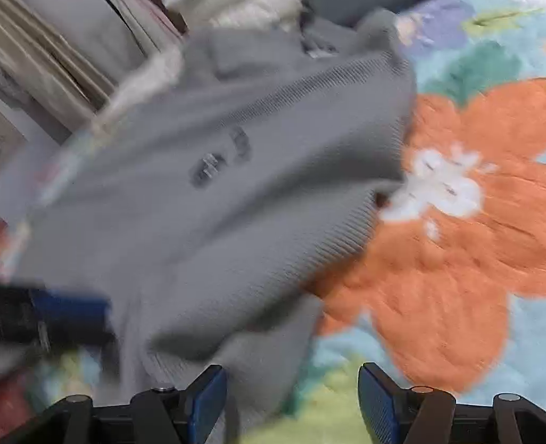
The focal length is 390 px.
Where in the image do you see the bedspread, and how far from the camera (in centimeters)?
[538,261], 11.8 centimeters

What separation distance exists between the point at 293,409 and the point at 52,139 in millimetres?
2016

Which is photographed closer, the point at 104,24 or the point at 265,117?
the point at 265,117

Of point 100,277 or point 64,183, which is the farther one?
point 64,183

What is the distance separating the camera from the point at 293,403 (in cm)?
14.3

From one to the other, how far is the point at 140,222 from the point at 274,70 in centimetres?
21.5

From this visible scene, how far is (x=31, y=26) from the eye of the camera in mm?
1419

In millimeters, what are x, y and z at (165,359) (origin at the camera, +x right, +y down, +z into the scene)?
(-50, 62, 171)

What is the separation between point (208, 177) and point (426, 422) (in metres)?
0.269

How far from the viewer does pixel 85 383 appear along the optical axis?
0.227 metres

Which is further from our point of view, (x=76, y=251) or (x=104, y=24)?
(x=104, y=24)

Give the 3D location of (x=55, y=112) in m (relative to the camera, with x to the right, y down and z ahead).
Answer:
(-0.966, -0.521, 1.538)

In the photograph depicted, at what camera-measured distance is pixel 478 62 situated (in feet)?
0.717

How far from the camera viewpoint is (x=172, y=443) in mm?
65

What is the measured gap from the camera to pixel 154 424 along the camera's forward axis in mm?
73

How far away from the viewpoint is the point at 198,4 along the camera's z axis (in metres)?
0.645

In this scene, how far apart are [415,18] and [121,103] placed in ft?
2.203

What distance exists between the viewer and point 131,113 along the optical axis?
30.73 inches
